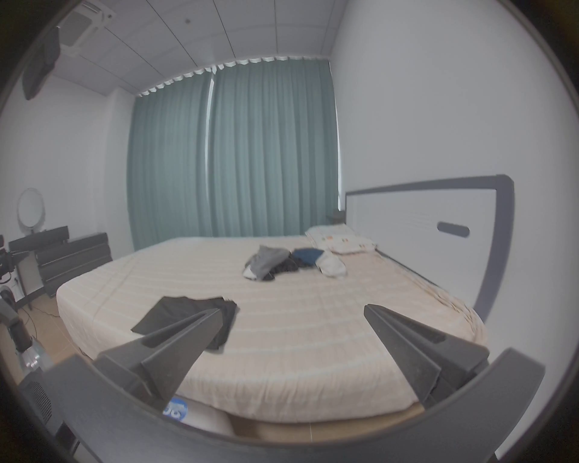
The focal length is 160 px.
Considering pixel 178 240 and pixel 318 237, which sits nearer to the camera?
pixel 318 237

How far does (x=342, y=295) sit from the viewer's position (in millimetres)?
574

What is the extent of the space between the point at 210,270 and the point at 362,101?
1.73 meters

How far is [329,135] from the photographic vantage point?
1761 millimetres

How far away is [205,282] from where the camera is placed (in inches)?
26.93

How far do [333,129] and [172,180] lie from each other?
90.01 inches

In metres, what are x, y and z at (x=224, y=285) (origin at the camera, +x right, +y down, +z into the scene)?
(-0.293, 0.244, 0.664)

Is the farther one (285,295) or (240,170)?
(240,170)

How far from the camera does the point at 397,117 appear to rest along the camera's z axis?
67.2 centimetres

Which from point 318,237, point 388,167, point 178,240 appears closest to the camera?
point 388,167

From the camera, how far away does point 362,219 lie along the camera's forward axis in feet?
4.05

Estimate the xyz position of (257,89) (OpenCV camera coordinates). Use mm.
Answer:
(-419, -1896, 1612)

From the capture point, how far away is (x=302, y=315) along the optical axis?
47.7 cm

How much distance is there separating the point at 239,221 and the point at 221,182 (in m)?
0.56

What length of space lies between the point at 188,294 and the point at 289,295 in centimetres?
43.7

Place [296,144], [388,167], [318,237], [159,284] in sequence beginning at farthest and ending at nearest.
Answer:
[296,144] → [318,237] → [388,167] → [159,284]

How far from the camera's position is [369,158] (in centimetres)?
109.2

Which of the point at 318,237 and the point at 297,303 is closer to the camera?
the point at 297,303

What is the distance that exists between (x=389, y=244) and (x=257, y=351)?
35.70 inches

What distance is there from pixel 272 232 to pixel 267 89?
1931 mm

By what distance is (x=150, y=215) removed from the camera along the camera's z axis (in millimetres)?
1899

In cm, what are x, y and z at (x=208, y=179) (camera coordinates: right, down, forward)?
(-104.7, -68.1, 184.1)

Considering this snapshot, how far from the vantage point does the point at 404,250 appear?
2.380ft
